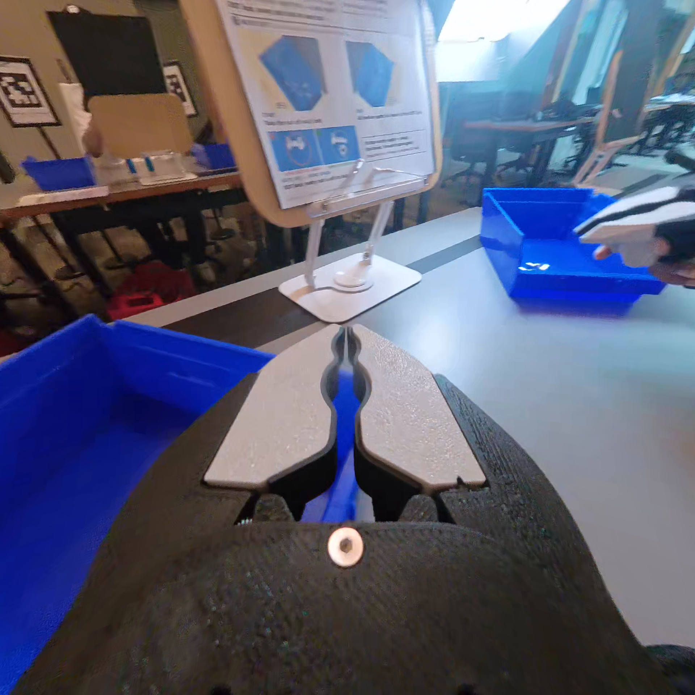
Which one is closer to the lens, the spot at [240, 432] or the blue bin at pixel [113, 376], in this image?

The spot at [240, 432], I think.

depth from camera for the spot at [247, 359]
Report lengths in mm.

Around 248 millimetres.

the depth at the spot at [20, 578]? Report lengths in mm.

211 millimetres, roughly.

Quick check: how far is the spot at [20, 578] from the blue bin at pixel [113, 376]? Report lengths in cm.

Just about 17.0 centimetres.

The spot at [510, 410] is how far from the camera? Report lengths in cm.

That's 31.3 centimetres.

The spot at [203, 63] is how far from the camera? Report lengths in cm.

The camera is 26.1 centimetres from the spot at [203, 63].

